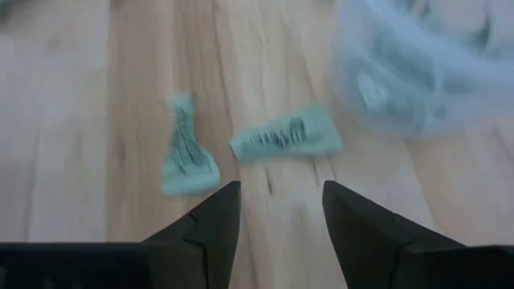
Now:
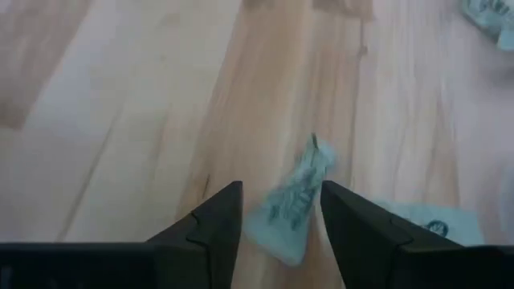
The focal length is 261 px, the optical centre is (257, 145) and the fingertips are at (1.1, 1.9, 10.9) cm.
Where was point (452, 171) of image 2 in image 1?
[304, 71]
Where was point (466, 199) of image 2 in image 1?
[318, 91]
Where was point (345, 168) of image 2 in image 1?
[224, 111]
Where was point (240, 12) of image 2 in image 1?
[110, 13]
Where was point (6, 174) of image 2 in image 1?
out of view
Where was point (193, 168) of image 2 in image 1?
[109, 151]
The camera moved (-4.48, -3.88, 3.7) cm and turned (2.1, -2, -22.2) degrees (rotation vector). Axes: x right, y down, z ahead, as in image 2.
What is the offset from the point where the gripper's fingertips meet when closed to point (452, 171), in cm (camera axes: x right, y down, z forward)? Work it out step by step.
In image 1: (304, 71)
Lens distortion: small
With the camera's turn undone = (304, 71) rotated by (-2.1, 2, 22.2) degrees = (336, 105)
Disparity in x = 336 − 452 = -116 px
Pixels from centre = 336 − 257 = 79 px
Depth = (focal length × move right − pixels from centre × move ahead) / disparity = (261 × (-4.48) − 79 × 3.7) / (-116) = (-1169.28 − 292.3) / (-116) = -1461.58 / (-116) = 12.6 cm
Right of the camera = (x − centre x) × depth / focal length = (452 − 257) × 12.6 / 261 = 9.4 cm
Down from the camera = (y − centre y) × depth / focal length = (171 − 145) × 12.6 / 261 = 1.3 cm
From the fingertips = (right, down, depth) − fingertips = (9.4, 1.3, 12.6) − (1.1, 1.9, 10.9) = (8.3, -0.6, 1.7) cm
Between the fingers? no
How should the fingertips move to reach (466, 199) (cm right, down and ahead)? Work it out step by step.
In image 1: (318, 91)
Lens distortion: small
With the camera's turn undone = (318, 91) rotated by (-2.1, 2, 22.2) degrees = (341, 129)
Disparity in x = 341 − 466 = -125 px
Pixels from centre = 341 − 257 = 84 px
Depth = (focal length × move right − pixels from centre × move ahead) / disparity = (261 × (-4.48) − 84 × 3.7) / (-125) = (-1169.28 − 310.8) / (-125) = -1480.08 / (-125) = 11.8 cm
Right of the camera ≈ 9.6 cm
Down from the camera ≈ 2.5 cm
From the fingertips = (right, down, depth) − fingertips = (9.6, 2.5, 11.8) − (1.1, 1.9, 10.9) = (8.5, 0.6, 0.9) cm
Between the fingers? no
